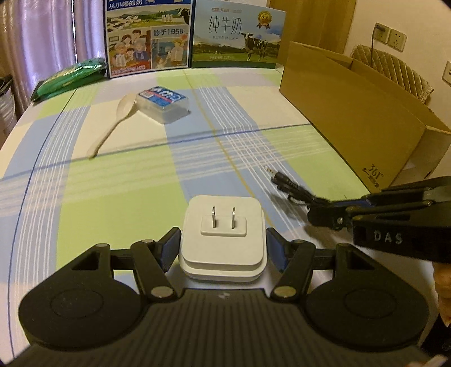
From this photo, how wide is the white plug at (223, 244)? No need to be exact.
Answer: approximately 6 centimeters
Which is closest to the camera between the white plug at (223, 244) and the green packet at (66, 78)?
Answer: the white plug
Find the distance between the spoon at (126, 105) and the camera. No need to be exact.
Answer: approximately 33 centimeters
